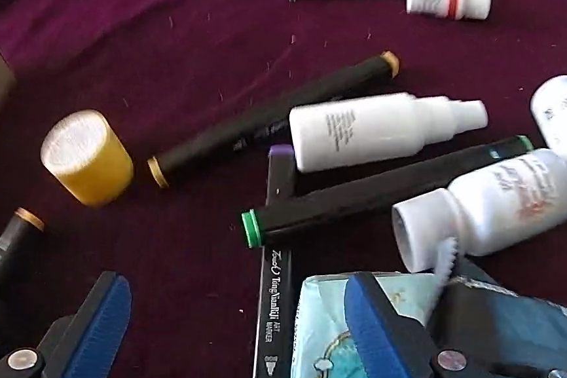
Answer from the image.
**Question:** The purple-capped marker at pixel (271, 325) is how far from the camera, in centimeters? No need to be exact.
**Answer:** 14

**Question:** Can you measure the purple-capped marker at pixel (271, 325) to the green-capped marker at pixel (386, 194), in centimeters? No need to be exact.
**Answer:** 7

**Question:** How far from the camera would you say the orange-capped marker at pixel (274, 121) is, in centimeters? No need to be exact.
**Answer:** 20

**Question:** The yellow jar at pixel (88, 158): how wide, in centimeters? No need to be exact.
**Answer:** 4

